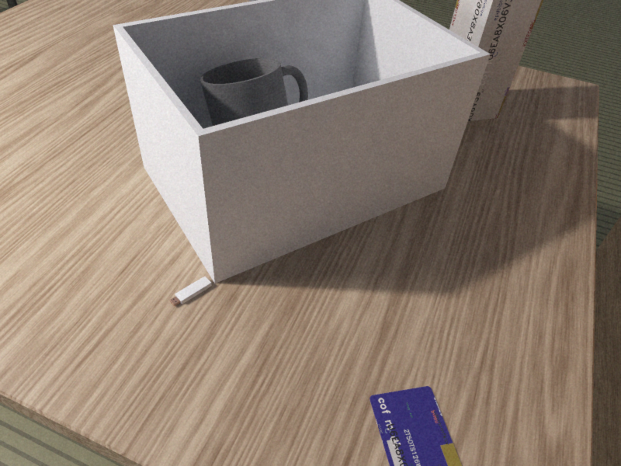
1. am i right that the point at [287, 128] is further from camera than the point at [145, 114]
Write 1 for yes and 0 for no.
0
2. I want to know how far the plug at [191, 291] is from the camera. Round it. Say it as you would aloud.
Eighteen inches
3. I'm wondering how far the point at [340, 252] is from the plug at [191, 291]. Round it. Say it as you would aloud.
Six inches
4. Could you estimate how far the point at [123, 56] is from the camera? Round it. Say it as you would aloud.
Nineteen inches
